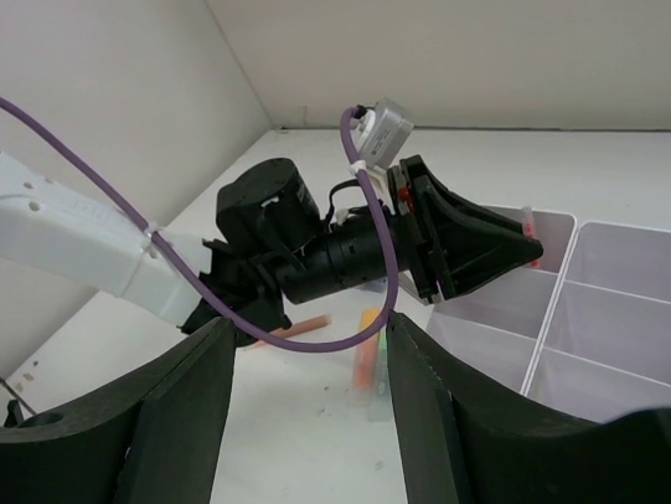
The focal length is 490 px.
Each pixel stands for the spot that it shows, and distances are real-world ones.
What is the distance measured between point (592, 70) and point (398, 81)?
0.31 meters

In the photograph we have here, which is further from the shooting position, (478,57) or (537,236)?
(478,57)

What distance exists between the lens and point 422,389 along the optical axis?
9.1 centimetres

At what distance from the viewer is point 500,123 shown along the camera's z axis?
78.9 cm

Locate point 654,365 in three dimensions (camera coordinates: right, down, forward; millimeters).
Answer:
(249, 89, 382)

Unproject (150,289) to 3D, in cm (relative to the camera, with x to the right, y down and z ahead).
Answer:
(-14.1, 2.9, 36.9)

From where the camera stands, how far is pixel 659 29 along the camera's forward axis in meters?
0.57

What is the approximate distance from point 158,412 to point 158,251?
0.31 metres

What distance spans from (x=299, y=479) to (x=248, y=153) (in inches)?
29.00

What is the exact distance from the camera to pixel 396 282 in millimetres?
344

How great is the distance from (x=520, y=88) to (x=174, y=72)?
0.63 metres

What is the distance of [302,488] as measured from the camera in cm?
45.4

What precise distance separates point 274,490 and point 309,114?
779 millimetres

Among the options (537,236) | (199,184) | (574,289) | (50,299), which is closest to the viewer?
(574,289)

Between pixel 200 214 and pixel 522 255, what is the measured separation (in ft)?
2.24

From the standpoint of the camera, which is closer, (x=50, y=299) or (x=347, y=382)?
(x=347, y=382)

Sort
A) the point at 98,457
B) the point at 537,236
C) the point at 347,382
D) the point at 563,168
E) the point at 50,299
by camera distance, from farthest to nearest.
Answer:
the point at 50,299
the point at 563,168
the point at 347,382
the point at 537,236
the point at 98,457

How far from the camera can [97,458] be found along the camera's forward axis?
59mm

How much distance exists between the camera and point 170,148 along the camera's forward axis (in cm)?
95.7

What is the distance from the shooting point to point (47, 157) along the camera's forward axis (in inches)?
31.03

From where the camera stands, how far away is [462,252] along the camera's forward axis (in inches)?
14.28

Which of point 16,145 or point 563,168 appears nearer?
point 563,168

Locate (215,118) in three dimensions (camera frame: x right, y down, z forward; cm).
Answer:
(-25.2, -27.9, 102.6)
